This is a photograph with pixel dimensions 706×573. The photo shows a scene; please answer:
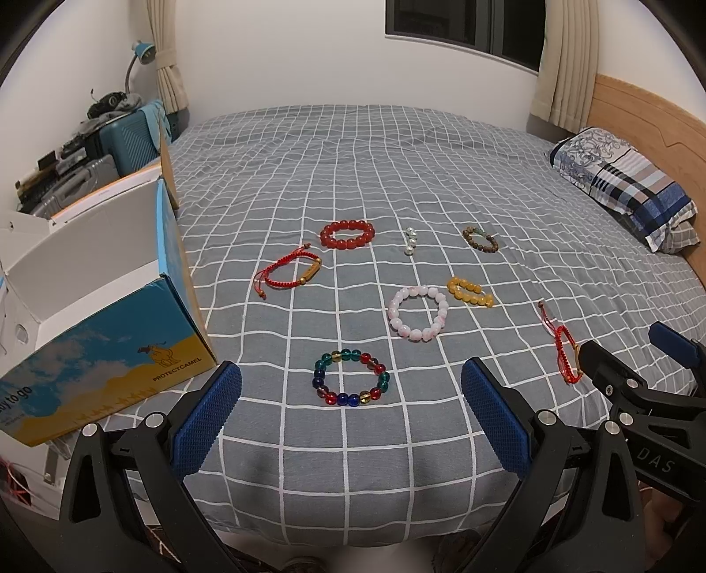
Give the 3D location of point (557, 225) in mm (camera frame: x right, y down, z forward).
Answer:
(440, -136, 444)

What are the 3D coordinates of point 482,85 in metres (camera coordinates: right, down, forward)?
(0.616, -0.964, 0.900)

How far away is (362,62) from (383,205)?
93.6 cm

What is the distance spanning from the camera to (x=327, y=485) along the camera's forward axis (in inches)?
6.31

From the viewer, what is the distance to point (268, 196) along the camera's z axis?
1.535 feet

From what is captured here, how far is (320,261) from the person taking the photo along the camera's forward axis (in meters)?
0.330

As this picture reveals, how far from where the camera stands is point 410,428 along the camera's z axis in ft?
0.622

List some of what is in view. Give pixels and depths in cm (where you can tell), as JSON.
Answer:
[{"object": "gold tube", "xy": [312, 270], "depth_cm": 31.7}, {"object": "multicoloured bead bracelet", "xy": [351, 383]}, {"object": "grey checked bed", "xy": [397, 176], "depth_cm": 57.8}, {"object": "brown bead bracelet", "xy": [480, 238]}, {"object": "pink bead bracelet", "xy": [418, 318]}, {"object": "open blue-and-yellow box", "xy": [102, 352]}]

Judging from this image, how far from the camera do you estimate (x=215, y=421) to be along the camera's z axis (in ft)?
0.262

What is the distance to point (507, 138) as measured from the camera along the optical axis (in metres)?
0.910

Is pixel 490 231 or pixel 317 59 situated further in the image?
pixel 317 59

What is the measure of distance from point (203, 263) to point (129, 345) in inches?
7.72

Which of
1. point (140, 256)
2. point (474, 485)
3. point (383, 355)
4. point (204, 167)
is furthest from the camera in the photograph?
point (204, 167)

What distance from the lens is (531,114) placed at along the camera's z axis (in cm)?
95.3

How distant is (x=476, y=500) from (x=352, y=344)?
0.600 feet

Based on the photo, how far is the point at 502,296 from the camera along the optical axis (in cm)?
30.4

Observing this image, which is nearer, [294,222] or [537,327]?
[537,327]

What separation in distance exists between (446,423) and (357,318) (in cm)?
13.8
